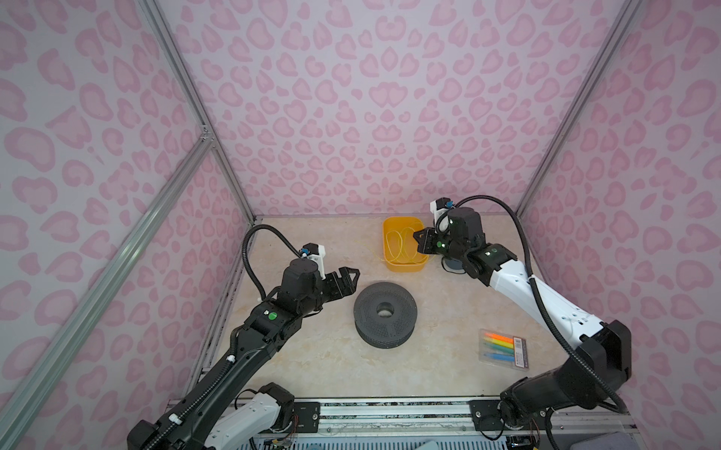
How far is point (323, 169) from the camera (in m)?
1.088
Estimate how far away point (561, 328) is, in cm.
45.6
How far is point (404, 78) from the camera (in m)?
0.849
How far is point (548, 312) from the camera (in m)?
0.474
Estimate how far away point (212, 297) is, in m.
0.997
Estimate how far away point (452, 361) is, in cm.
84.7
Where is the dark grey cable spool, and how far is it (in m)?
(385, 318), 0.862 m
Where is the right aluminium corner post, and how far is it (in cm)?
(630, 9), 70.0 cm
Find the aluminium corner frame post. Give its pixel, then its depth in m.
(180, 68), 0.787 m
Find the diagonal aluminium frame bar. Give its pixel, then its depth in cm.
(86, 303), 53.7 cm
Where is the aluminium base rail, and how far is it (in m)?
(417, 414), 0.763 m
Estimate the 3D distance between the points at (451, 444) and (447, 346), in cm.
24.8
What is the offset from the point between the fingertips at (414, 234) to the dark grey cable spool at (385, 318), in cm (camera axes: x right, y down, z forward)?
-8.0, 25.6, 5.5
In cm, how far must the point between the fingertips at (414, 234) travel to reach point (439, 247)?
13.0
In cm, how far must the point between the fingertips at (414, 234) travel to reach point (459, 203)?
16.4
